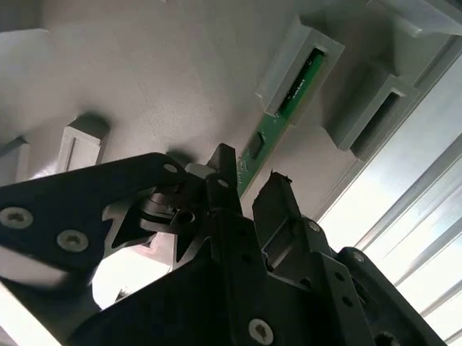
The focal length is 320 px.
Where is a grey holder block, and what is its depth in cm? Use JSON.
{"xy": [303, 38], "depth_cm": 12.1}
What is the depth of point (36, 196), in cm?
7.7
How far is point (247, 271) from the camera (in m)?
0.08
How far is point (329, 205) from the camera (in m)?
0.19
